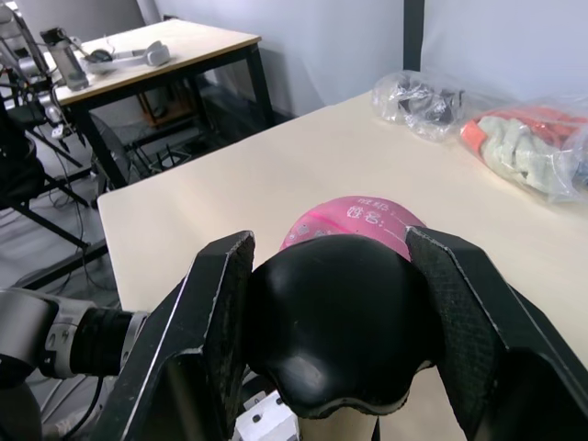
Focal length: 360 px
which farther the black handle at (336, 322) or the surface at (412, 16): The surface at (412, 16).
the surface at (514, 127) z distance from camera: 0.585 m.
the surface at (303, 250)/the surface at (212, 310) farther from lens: The surface at (303, 250).
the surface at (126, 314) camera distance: 0.336 m.
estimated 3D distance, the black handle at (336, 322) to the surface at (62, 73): 1.586 m.
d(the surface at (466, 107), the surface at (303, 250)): 0.740 m.
